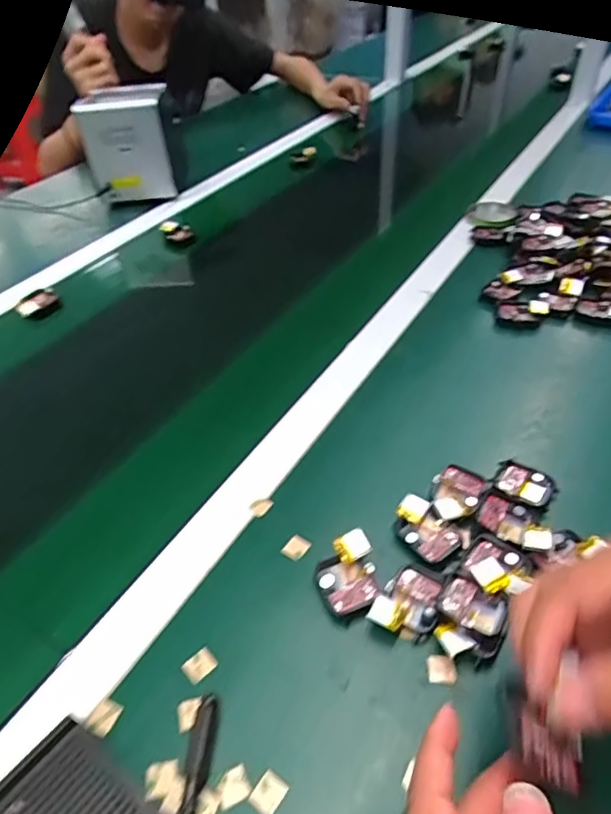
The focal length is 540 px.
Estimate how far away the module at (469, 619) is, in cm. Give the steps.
Endpoints: (437, 600), (505, 633)
True span ≈ 4.9 cm
Span in pixels = √((505 - 437)² + (633 - 600)²) = 76 px
Distance = focal length × true span / span in pixels = 540 × 4.9 / 76 = 34.8 cm
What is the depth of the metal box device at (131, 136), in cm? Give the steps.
Endpoints: (118, 87), (132, 203)
True span ≈ 19.0 cm
Span in pixels = √((132 - 118)² + (203 - 87)²) = 117 px
Distance = focal length × true span / span in pixels = 540 × 19.0 / 117 = 87.7 cm
